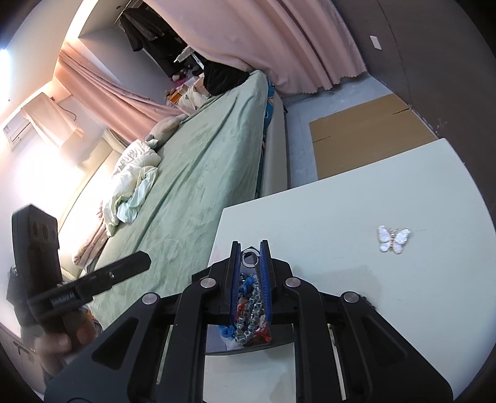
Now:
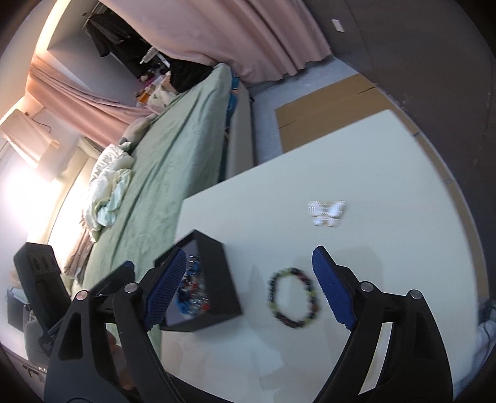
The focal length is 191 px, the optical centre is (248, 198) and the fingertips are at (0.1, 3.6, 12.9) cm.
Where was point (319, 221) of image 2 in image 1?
[386, 247]
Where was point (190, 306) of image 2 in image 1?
[235, 330]
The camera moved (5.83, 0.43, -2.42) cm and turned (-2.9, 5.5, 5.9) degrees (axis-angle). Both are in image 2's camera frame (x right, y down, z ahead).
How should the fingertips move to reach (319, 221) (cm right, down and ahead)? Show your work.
In image 1: (386, 247)
Lens distortion: too large to triangulate
Depth by eye ≈ 20.7 cm
Right of the camera ≈ 8.2 cm
Down from the camera ≈ 2.6 cm
From the fingertips = (right, down, depth) - fingertips = (8.2, 2.6, 20.7) - (0.1, 3.6, 12.9) = (8.1, -1.0, 7.8) cm
Between the fingers? no
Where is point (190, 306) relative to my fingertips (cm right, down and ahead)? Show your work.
In image 1: (235, 330)
Lens distortion: too large to triangulate
Depth by eye ≈ 21.1 cm
Right of the camera ≈ -7.5 cm
Down from the camera ≈ 14.0 cm
From the fingertips = (right, down, depth) - fingertips = (-7.5, 14.0, 21.1) - (0.1, 3.6, 12.9) = (-7.6, 10.4, 8.2) cm
Between the fingers? no
